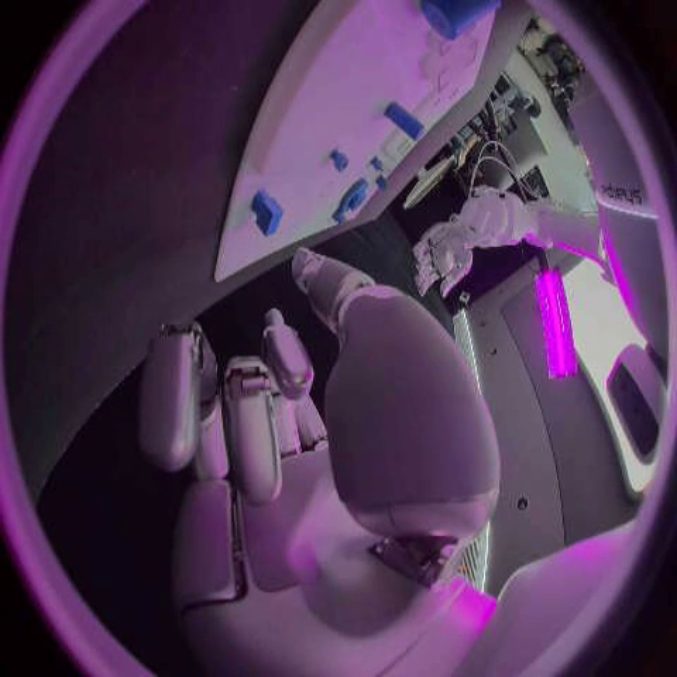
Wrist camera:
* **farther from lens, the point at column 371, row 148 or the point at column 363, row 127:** point at column 371, row 148
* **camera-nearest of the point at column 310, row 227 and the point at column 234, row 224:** point at column 234, row 224
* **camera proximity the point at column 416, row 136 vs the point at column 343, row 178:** point at column 416, row 136
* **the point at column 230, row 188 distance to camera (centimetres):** 11
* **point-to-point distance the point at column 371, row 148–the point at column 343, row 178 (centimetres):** 5
